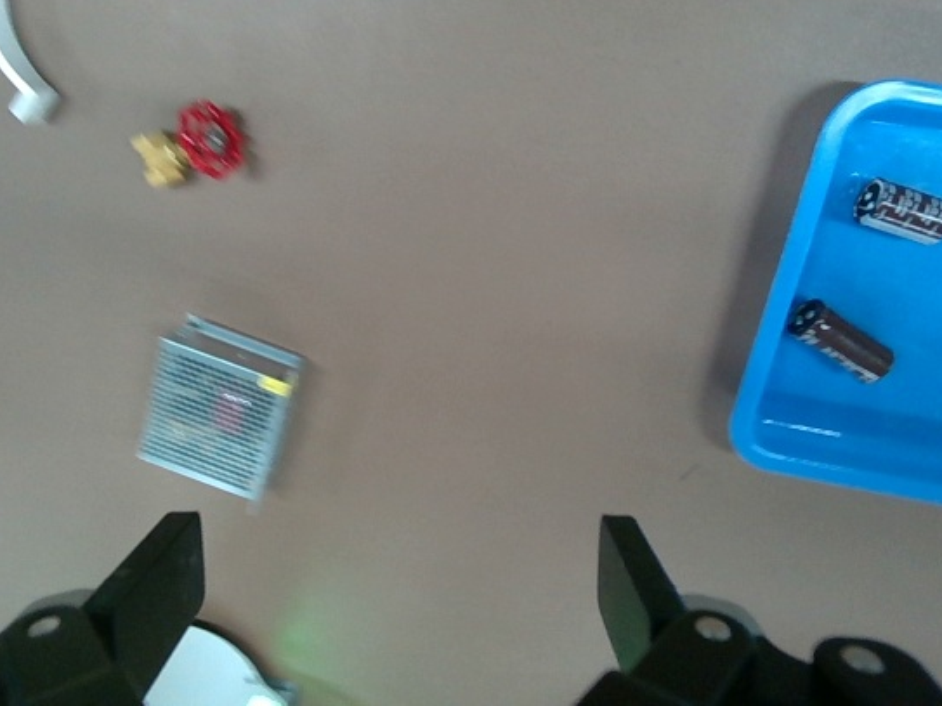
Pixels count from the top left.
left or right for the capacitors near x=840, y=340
From what I can see, right.
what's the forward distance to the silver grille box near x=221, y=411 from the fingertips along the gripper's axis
About 335 mm along the axis.
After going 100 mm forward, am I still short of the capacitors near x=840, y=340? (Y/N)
Y
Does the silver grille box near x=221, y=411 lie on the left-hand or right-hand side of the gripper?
Left for the silver grille box near x=221, y=411.
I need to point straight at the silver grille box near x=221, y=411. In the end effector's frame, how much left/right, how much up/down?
It's 156 mm left and 53 mm down.
